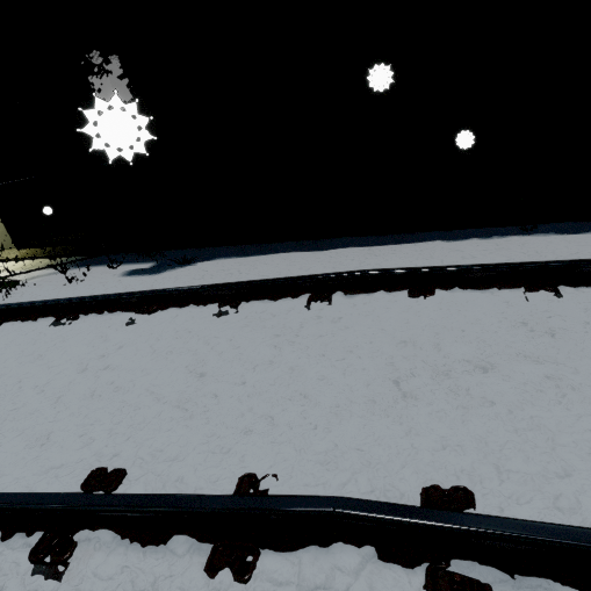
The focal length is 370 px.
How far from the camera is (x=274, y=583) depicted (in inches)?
55.1

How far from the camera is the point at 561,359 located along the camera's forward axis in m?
2.12

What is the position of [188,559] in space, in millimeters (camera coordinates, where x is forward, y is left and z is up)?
(1547, 415, -1038)

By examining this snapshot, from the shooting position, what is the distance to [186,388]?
2530 millimetres

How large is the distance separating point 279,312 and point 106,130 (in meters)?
2.19

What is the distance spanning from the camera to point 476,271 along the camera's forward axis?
2.88 metres

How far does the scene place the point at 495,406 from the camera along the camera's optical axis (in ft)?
6.17

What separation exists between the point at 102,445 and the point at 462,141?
261 centimetres

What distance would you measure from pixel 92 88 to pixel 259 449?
594cm

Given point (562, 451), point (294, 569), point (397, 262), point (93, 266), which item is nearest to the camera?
point (294, 569)

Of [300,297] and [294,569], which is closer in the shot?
[294,569]

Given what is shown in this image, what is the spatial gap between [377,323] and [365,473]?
4.18 feet

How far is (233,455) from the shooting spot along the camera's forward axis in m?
1.95

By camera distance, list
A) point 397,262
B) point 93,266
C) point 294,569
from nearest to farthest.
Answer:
point 294,569
point 397,262
point 93,266

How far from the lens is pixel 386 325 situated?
273cm

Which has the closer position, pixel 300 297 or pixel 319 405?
pixel 319 405

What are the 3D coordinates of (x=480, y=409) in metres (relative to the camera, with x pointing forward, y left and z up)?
(1.89, -0.96, -0.59)

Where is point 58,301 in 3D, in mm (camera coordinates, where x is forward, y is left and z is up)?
(3920, 2378, -51)

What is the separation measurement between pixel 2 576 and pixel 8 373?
194 cm

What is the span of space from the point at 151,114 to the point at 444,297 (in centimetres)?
536

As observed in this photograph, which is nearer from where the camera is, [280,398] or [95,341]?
[280,398]

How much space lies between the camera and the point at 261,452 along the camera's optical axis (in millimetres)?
1928

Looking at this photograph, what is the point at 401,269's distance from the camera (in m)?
3.09
